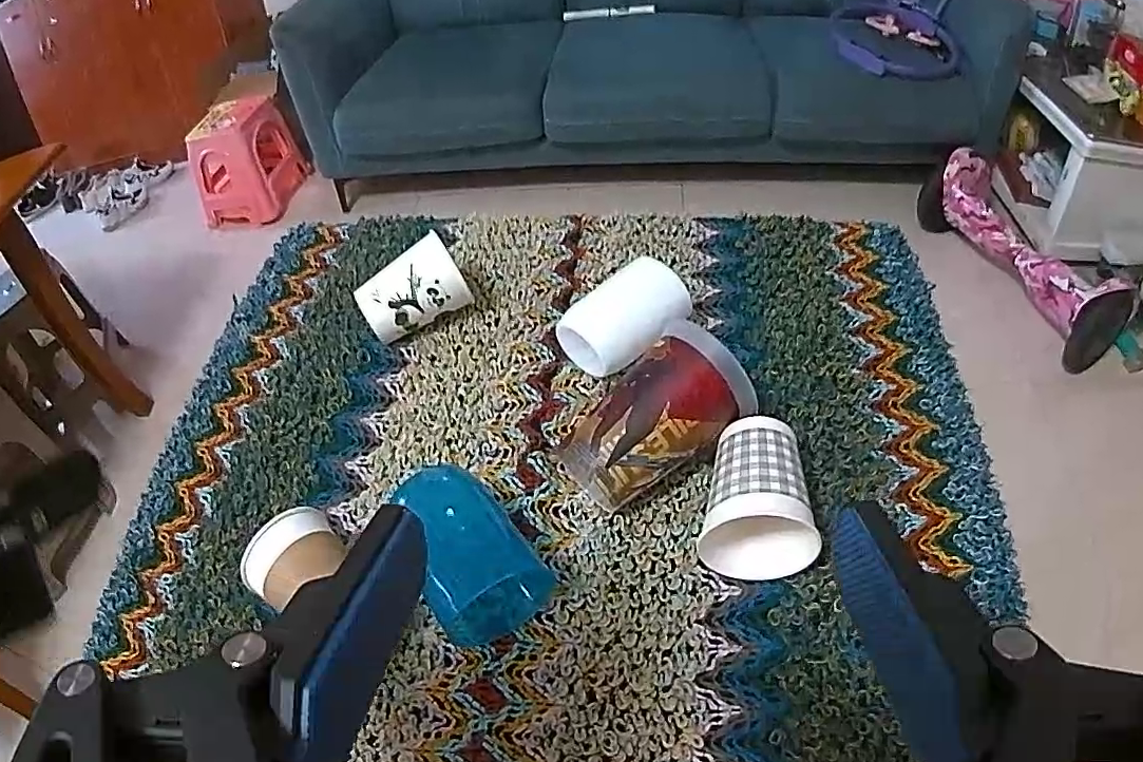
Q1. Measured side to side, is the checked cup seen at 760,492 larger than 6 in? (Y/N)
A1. N

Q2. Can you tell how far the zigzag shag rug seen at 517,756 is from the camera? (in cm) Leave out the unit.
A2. 30.2

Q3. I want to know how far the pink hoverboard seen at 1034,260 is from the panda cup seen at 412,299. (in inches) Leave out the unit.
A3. 55.1

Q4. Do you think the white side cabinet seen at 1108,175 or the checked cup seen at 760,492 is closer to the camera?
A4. checked cup

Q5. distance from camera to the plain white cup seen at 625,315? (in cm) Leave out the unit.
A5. 46.8

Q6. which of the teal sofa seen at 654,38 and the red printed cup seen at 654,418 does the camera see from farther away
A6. teal sofa

